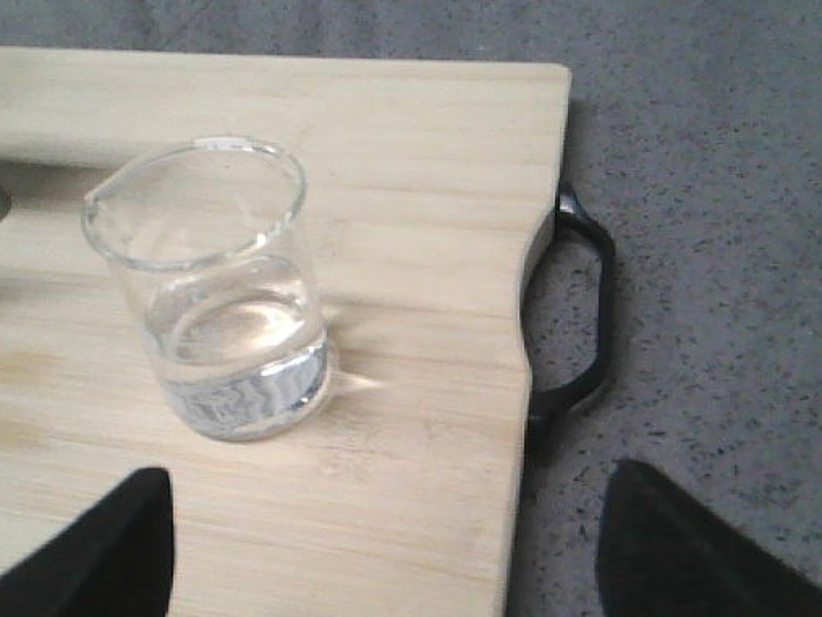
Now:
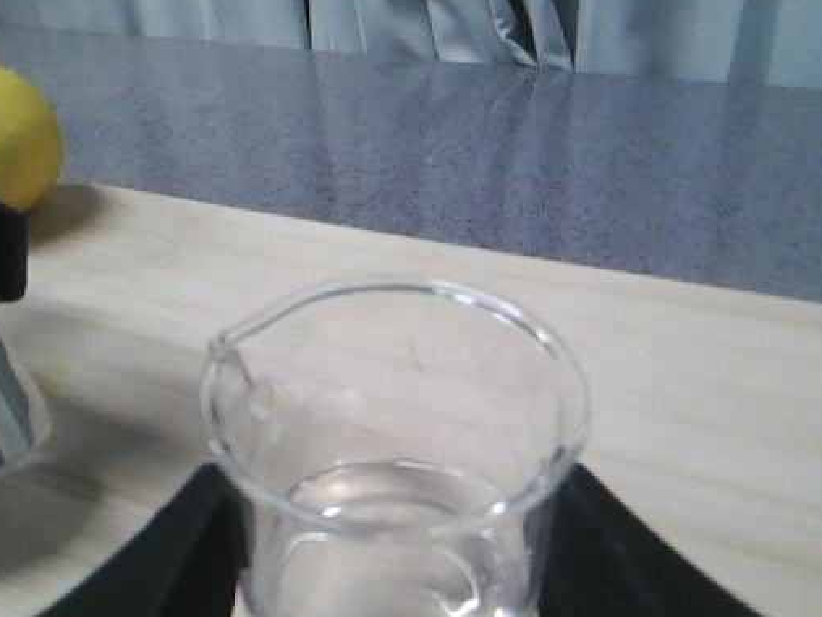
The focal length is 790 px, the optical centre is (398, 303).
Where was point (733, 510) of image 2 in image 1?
[457, 205]
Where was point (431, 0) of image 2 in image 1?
out of view
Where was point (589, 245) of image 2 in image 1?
[376, 44]
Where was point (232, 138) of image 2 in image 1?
out of view
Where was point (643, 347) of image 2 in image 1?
[405, 112]
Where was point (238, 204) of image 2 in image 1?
[59, 48]
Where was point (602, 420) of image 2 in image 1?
[374, 166]
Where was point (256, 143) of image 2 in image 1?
out of view
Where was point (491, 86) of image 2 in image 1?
out of view
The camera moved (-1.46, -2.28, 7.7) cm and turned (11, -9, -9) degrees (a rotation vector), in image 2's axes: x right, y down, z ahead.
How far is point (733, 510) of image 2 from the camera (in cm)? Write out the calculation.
Match in image 1: (457, 205)
Lens distortion: small
Corrected for the turn = (457, 205) rotated by (-11, 9, 9) degrees = (587, 377)
Parallax in x = 587 - 733 = -146 px
Pixels from centre = 587 - 398 = 189 px
Depth = (focal length * move right - pixels from centre * move ahead) / parallax = (790 * (-1.46) - 189 * 7.7) / (-146) = (-1153.4 - 1455.3) / (-146) = -2608.7 / (-146) = 17.9 cm
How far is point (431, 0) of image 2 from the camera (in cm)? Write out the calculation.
Match in image 1: out of view, so can't triangulate
Estimated depth: about 62.6 cm
